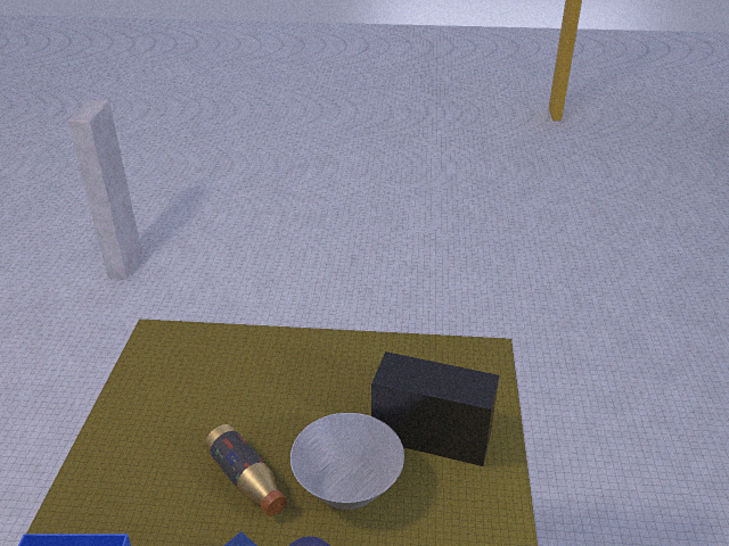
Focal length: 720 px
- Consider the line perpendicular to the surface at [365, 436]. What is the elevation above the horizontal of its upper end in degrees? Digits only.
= 29
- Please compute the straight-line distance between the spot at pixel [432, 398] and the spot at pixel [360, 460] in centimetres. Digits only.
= 13.9
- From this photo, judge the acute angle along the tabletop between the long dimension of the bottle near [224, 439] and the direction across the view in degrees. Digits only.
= 51
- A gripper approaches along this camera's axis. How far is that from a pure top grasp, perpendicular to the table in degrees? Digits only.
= 54
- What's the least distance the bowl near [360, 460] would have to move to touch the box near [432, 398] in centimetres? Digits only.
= 0.9
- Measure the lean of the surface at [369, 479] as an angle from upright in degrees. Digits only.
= 90
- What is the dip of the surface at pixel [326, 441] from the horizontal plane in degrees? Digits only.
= 61
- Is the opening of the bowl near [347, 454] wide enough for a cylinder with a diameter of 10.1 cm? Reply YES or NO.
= YES
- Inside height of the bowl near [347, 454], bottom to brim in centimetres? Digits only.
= 5.5
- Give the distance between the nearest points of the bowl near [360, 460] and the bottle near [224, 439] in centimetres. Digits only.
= 2.6
